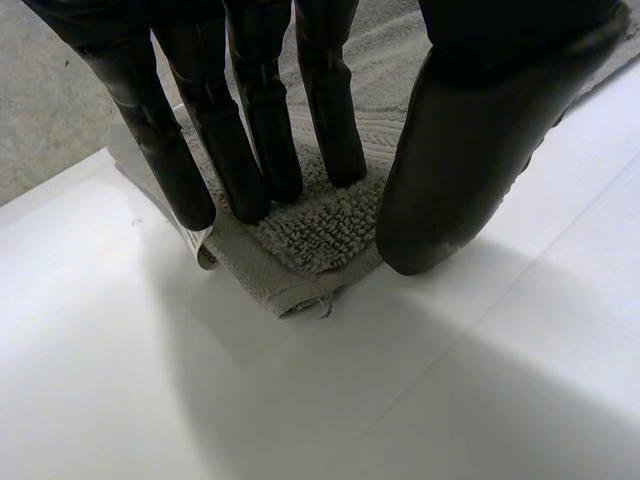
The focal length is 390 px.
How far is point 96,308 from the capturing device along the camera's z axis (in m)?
0.18

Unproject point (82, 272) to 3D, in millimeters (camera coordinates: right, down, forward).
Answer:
(-129, 16, 210)

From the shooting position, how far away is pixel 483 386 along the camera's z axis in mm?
113

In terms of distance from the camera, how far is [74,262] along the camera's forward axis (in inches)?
8.71

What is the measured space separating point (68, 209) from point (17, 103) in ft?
0.86

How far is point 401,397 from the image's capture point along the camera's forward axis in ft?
0.38

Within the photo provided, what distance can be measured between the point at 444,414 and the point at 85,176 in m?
0.44

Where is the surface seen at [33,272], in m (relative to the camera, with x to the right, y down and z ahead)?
(-0.168, 0.017, 0.227)

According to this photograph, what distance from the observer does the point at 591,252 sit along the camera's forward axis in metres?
0.14

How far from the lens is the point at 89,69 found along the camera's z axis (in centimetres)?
47.4

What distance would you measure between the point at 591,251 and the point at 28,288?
269 millimetres

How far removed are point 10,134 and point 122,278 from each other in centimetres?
39.4

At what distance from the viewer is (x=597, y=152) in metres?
0.17

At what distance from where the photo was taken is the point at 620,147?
173 millimetres

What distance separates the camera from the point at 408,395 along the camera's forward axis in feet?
0.38

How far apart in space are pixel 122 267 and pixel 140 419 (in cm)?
9.3

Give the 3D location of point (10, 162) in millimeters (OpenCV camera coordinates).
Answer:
(-367, -96, 460)
